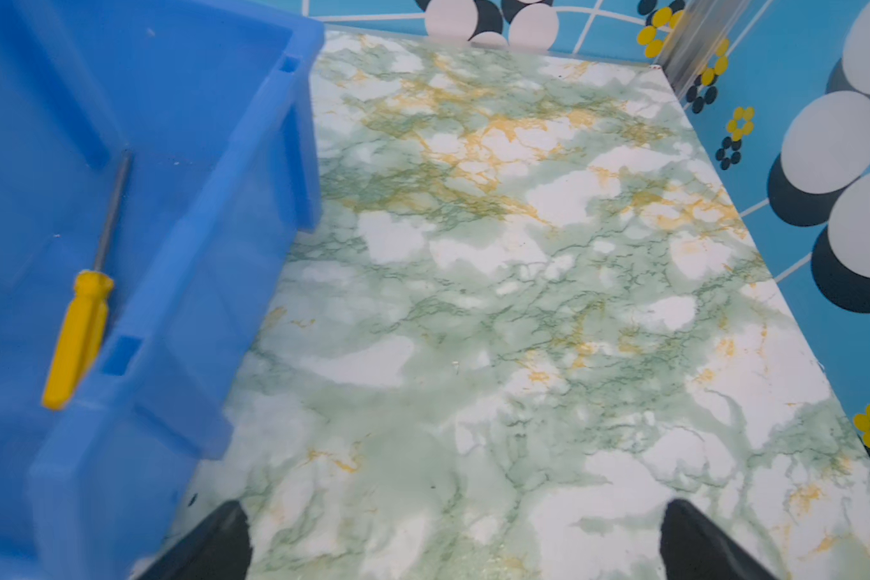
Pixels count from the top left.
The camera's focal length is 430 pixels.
If the end effector travels 0.4 m straight along where it's pointed, does it stop short of the blue bin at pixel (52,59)? -> no
If the end effector travels 0.3 m straight along where it's pointed, does it stop short of the screwdriver? -> no
Report the horizontal and vertical correction that brings the gripper in line with the blue bin. Tell me briefly. -> Translate 0.208 m left and 0.086 m up.
right of the claw: the screwdriver? -> no
